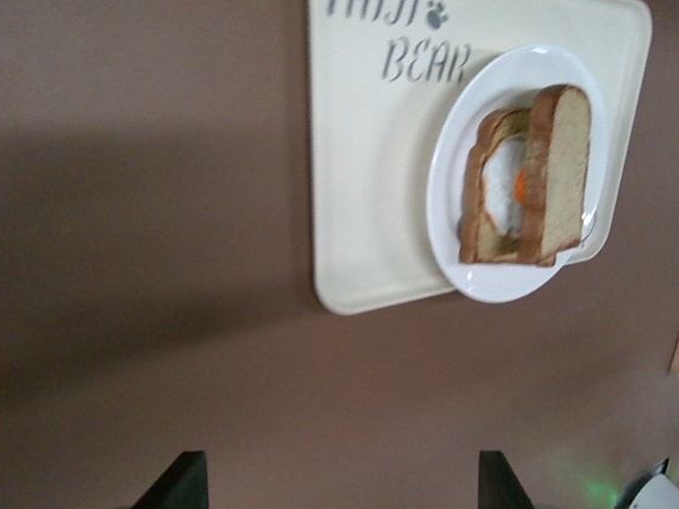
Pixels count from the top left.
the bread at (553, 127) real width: 10.0 centimetres.
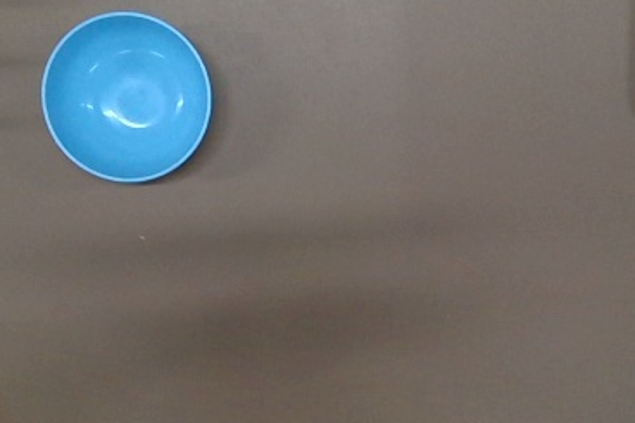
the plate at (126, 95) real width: 13.5 centimetres.
